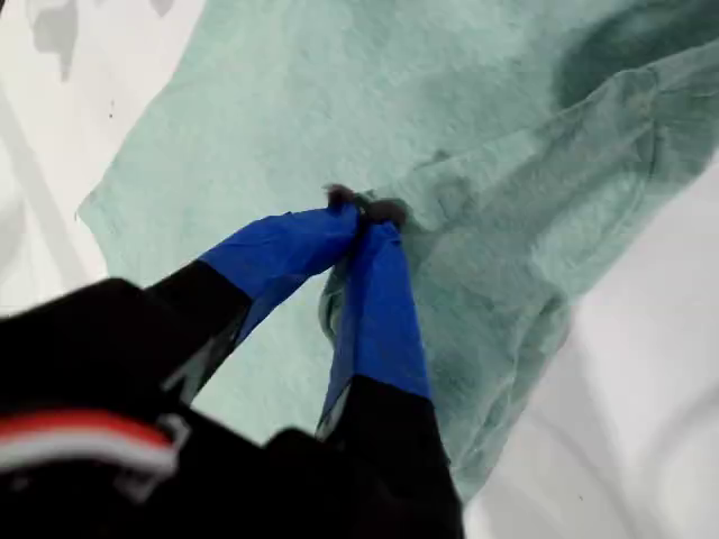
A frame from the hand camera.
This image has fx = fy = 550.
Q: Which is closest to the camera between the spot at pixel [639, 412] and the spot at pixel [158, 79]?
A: spot at pixel [639, 412]
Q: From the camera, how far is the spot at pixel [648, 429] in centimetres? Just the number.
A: 15.5
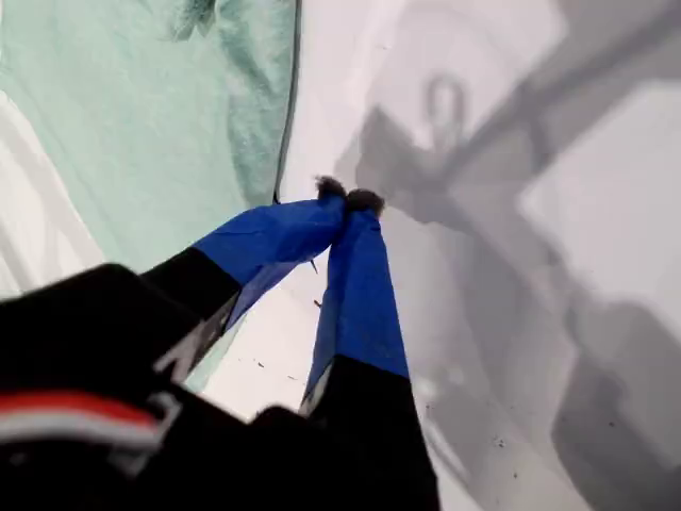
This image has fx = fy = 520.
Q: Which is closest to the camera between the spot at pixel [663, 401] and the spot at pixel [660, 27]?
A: spot at pixel [660, 27]
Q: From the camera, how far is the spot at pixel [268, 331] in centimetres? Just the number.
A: 25.0
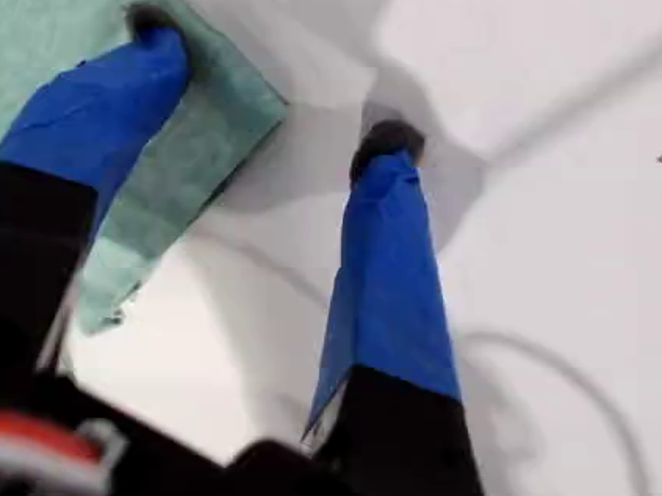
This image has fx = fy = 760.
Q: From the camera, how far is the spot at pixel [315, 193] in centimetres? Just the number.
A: 20.2
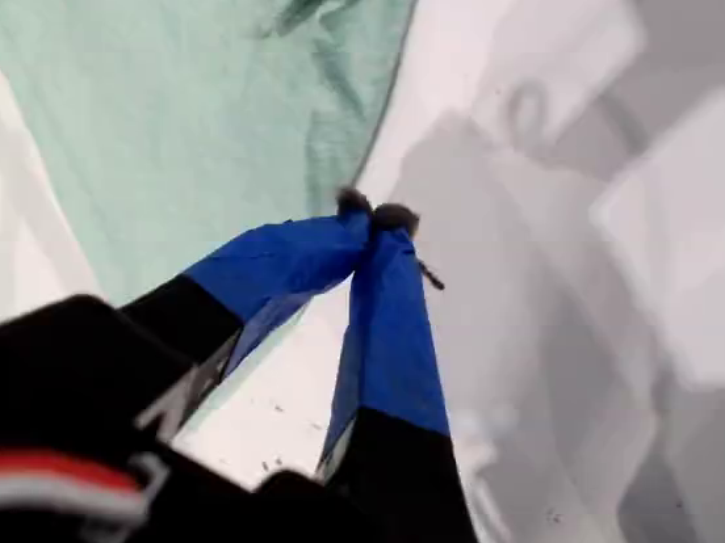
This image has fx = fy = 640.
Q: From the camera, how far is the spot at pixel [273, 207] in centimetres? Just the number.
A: 26.0
